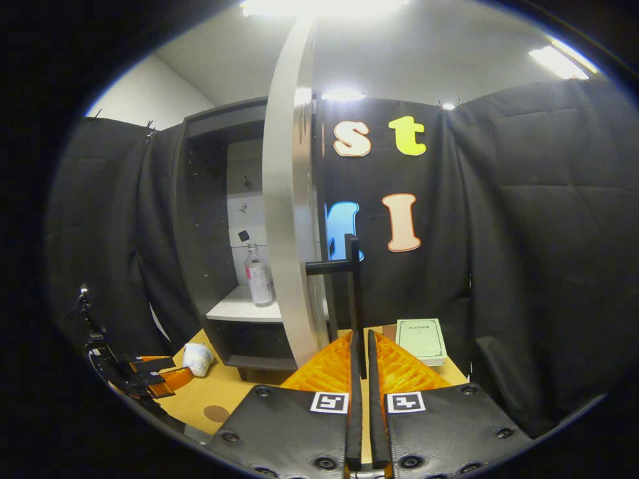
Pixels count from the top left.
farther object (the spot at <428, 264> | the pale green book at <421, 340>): the spot at <428, 264>
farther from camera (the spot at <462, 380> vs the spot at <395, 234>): the spot at <395, 234>
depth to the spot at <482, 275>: 69.8 cm
